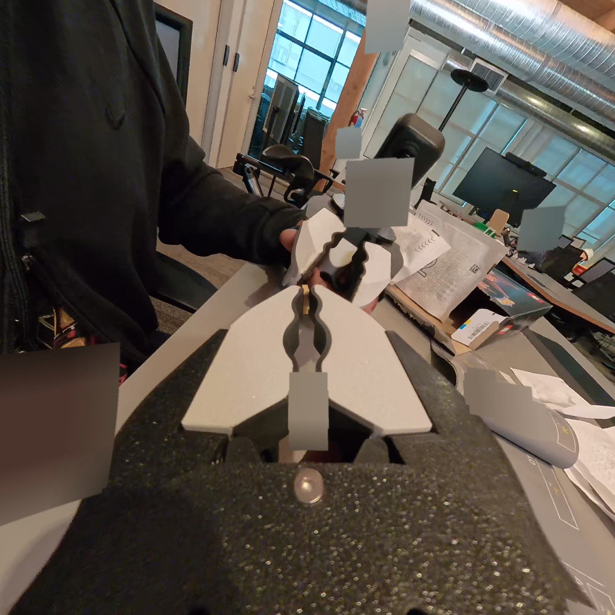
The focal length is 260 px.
**200 cm — is the point at (234,119) closer than that to the camera?
[1] No
[2] Yes**
1

**I'd like the distance from the camera to the point at (283,15).
[1] 795.3 cm
[2] 201.3 cm
[3] 400.1 cm
[4] 101.3 cm**
3

**Depth-wise, how much farther is the point at (467,333) than the point at (394,347)?
[1] 92.0 cm
[2] 30.1 cm
[3] 52.6 cm**
2

**How much greater is the camera distance to the point at (485,348) than to the point at (439,405)?
[1] 77.8 cm
[2] 36.2 cm**
2

**distance from camera to the point at (527,9)?
[1] 292.2 cm
[2] 158.0 cm**
1

**Any idea how far the point at (394,347) is from the point at (234,119)?
[1] 696.0 cm
[2] 235.6 cm
[3] 405.0 cm
[4] 1196.1 cm**
3

